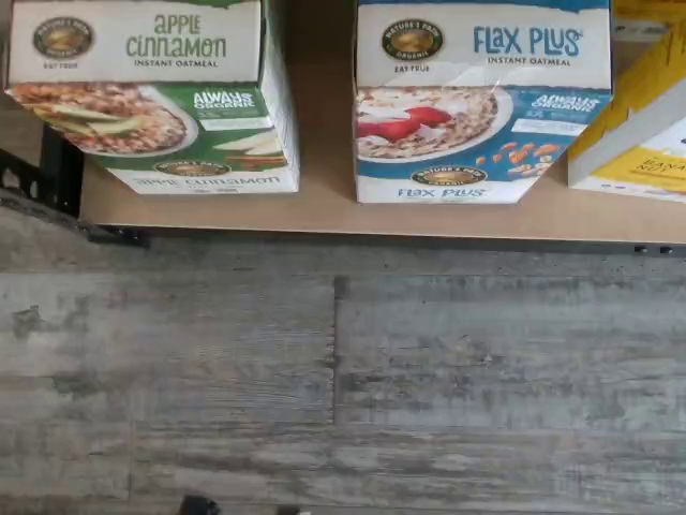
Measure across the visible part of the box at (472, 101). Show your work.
Real size ≈ 12.1 cm
Edges: (356, 101), (608, 101)
Size in pixels = 608 - 356 = 252 px
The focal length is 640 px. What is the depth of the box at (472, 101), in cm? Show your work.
Distance = focal length × real size / size in pixels = 640 × 12.1 / 252 = 30.7 cm
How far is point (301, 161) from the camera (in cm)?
51.4
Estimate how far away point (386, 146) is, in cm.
37.9
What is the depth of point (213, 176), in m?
0.447
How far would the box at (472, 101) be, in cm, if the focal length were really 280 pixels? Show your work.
Distance = focal length × real size / size in pixels = 280 × 12.1 / 252 = 13.4 cm
